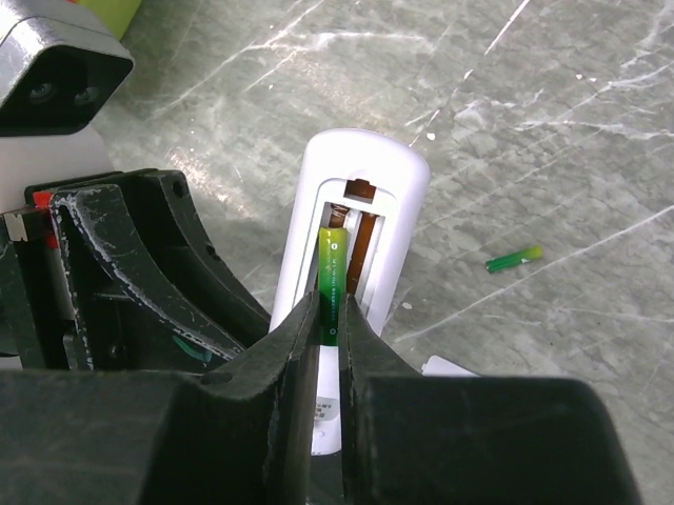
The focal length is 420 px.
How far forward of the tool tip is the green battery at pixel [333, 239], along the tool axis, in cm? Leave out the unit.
1.5
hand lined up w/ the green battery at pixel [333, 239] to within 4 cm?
yes
